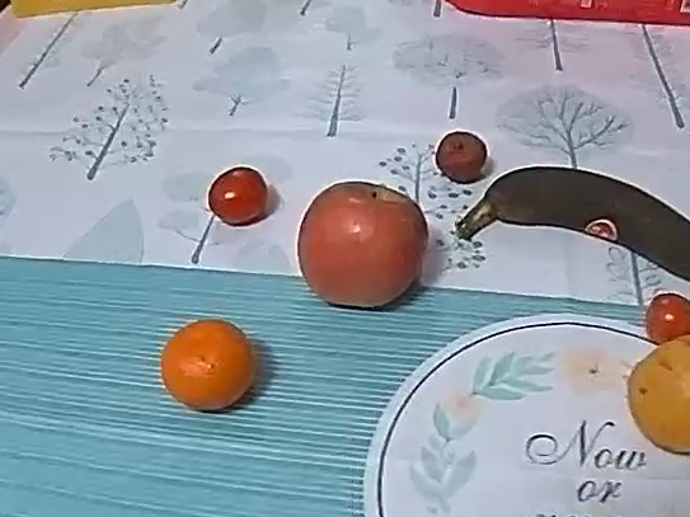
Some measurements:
Prompt: in the photo, does the small brown round fruit at pixel (x=460, y=153) have to go down or up to get to the apple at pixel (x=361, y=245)?
Response: down

Prompt: Is the apple narrow enough to fit between fingers that open to 11 cm?
Response: Yes

Prompt: Does the small brown round fruit at pixel (x=460, y=153) have to move left or right to be centred horizontally in the picture?
Response: left

